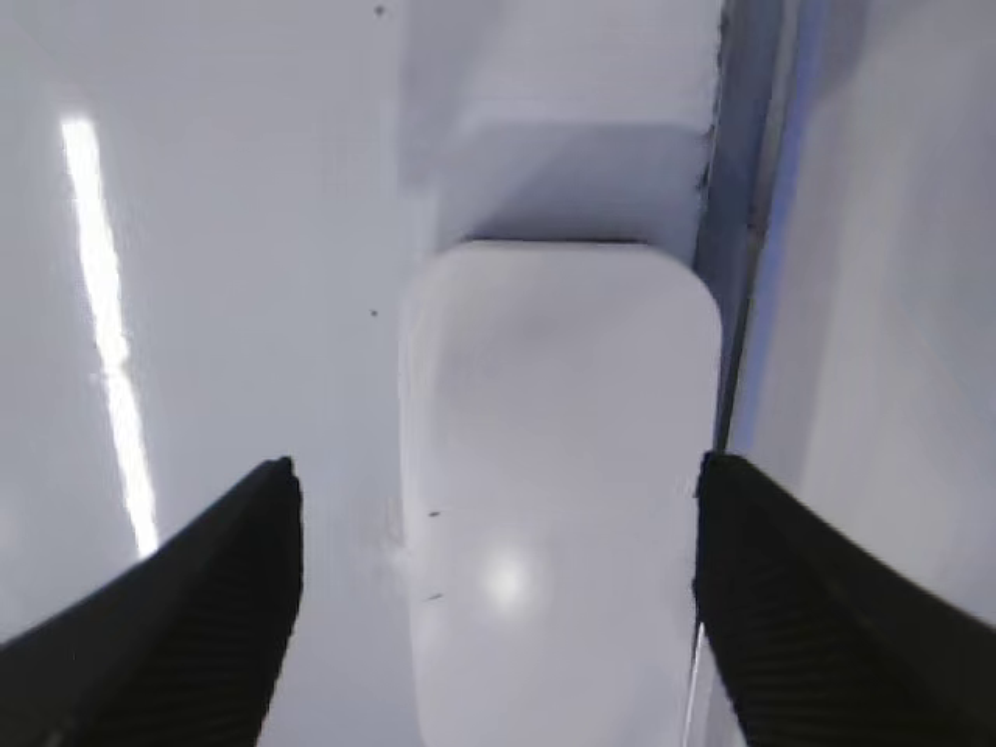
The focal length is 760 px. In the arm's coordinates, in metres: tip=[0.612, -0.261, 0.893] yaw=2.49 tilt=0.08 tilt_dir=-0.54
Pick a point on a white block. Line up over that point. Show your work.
White block: at (557, 483)
Going straight down, the gripper lands at: (506, 394)
Error right in the image ≈ 0.011 m
Error up in the image ≈ -0.021 m
Image right, in the arm's axes = (cos(yaw), sin(yaw)) = (cos(2.49), sin(2.49)) = (-0.795, 0.606)
Image up, in the arm's axes = (-sin(yaw), cos(yaw)) = (-0.606, -0.795)
Move = error right · image right + error up · image up = 0.011 · (-0.795, 0.606) + (-0.021) · (-0.606, -0.795) = (0.004, 0.023) m
Target = tip + move = (0.612, -0.261) + (0.004, 0.023) = (0.616, -0.238) m
Length of the move = √(0.004² + 0.023²) = 0.023 m
Lined up before moving (within 0.02 m)? 0.023 ≥ 0.02, so no
